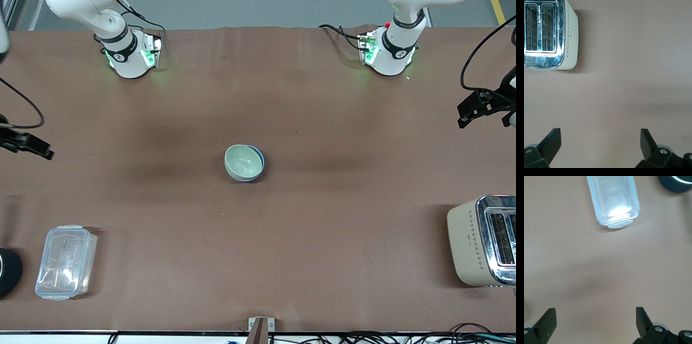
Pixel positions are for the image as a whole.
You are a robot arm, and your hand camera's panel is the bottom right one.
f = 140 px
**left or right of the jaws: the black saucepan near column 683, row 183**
right

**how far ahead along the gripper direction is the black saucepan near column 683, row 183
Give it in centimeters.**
25.6

